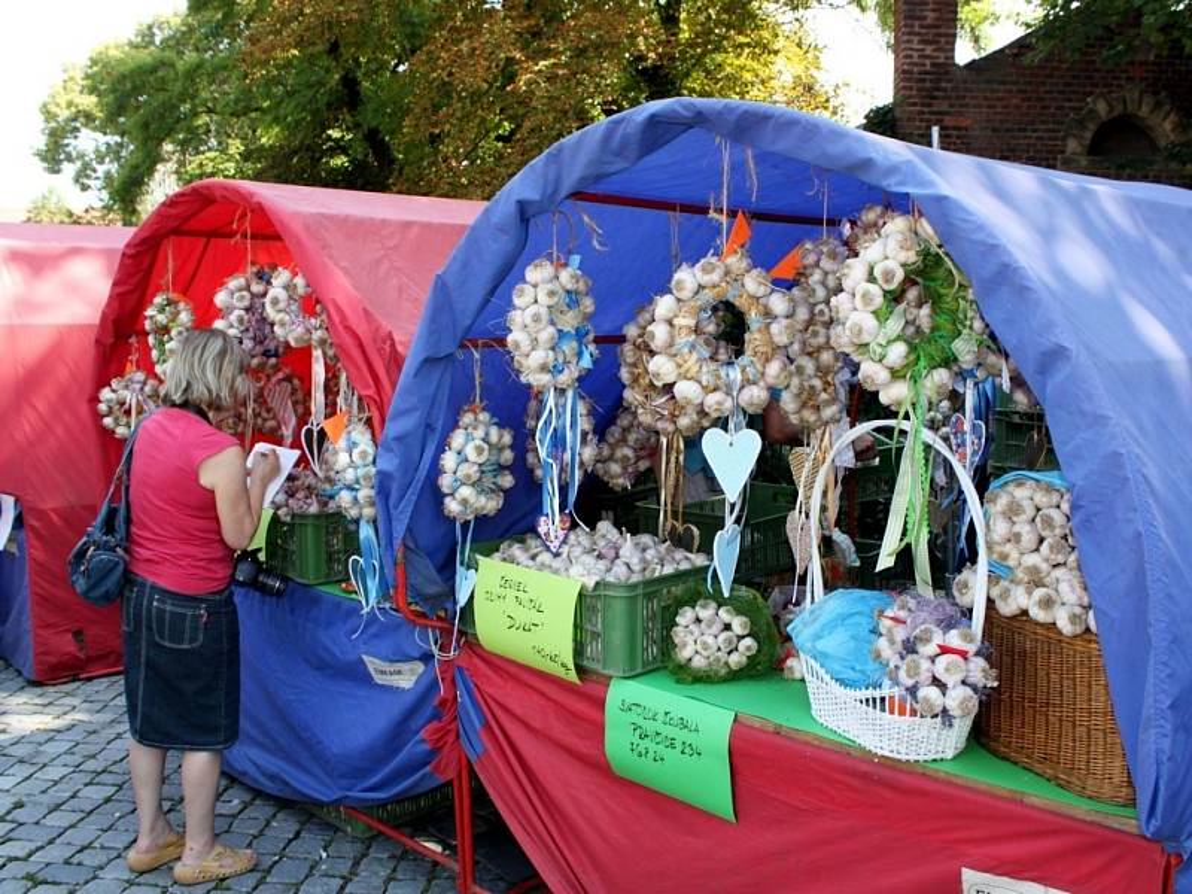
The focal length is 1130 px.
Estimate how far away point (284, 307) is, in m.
4.219
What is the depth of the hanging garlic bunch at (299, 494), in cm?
434.4
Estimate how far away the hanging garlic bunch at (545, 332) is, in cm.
324.8
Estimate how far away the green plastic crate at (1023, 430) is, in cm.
462.9
